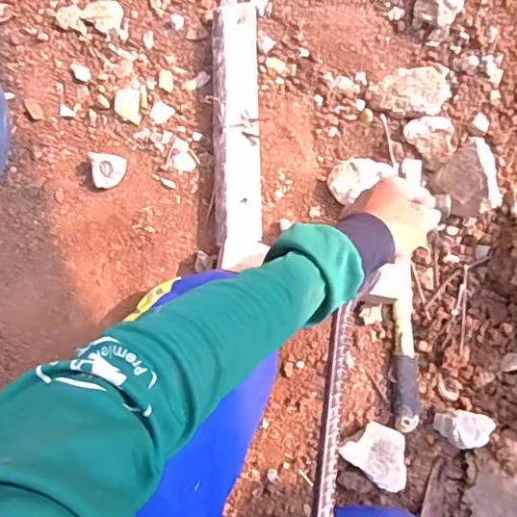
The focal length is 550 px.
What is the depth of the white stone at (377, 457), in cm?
65.9
